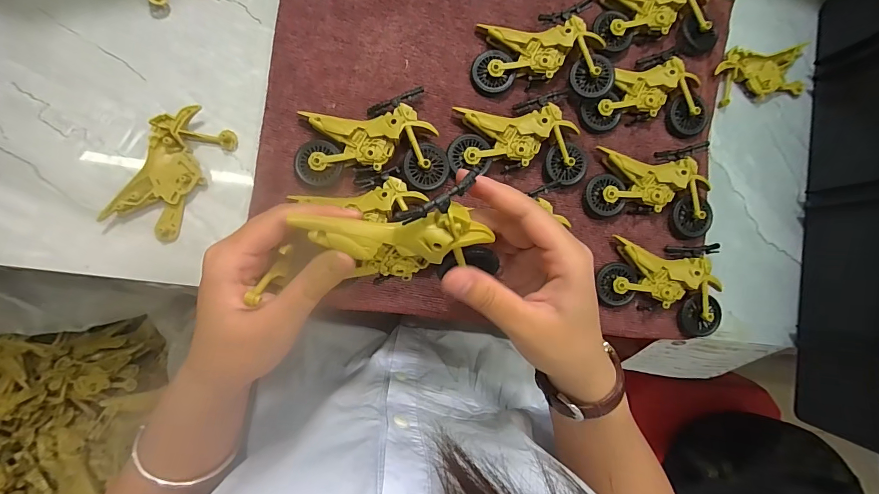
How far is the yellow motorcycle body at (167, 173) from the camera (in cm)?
29.4
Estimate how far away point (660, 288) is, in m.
0.329
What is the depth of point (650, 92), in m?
0.334
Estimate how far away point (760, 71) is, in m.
0.365
